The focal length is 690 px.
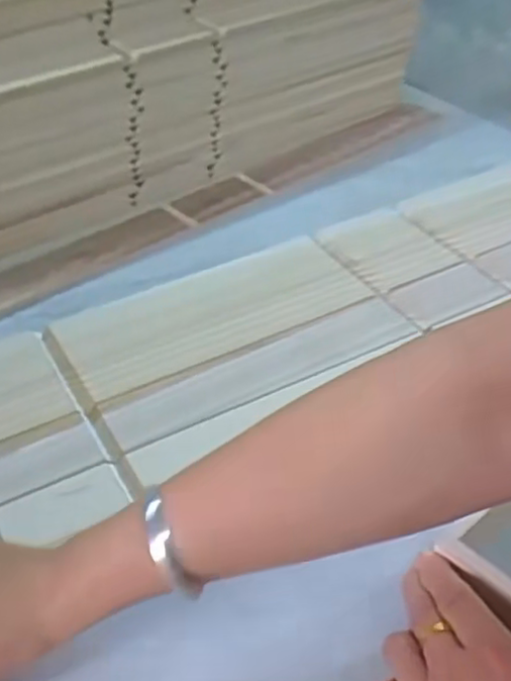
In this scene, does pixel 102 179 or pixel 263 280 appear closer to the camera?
pixel 263 280

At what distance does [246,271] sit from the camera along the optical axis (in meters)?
0.658

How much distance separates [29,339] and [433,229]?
0.397 m

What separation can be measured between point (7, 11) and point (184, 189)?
0.779 feet

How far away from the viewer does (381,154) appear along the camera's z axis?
0.851 metres

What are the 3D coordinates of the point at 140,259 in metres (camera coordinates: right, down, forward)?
(-0.112, -0.077, 0.688)

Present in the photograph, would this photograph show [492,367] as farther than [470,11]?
No

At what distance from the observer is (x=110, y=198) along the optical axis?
753 millimetres

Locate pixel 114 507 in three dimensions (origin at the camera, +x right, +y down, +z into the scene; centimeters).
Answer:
(-9.6, 11.4, 45.5)

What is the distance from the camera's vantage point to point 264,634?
391 millimetres

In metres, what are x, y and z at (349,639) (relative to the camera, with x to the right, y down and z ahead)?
(0.055, 0.173, 0.385)

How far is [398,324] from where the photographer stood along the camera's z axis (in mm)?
598

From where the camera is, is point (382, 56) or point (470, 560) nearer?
point (470, 560)

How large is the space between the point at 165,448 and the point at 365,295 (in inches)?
9.56

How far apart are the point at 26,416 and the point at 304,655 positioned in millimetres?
275

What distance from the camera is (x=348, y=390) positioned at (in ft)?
1.012

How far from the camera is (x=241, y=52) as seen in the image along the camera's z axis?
0.761 meters

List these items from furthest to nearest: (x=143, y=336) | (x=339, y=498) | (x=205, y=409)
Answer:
(x=143, y=336), (x=205, y=409), (x=339, y=498)

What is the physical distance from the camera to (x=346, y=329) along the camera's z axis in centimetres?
59.2

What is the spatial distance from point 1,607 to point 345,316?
1.272 ft

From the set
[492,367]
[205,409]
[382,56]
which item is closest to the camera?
[492,367]

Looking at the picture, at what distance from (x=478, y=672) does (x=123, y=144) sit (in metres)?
0.601

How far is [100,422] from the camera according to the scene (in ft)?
1.685
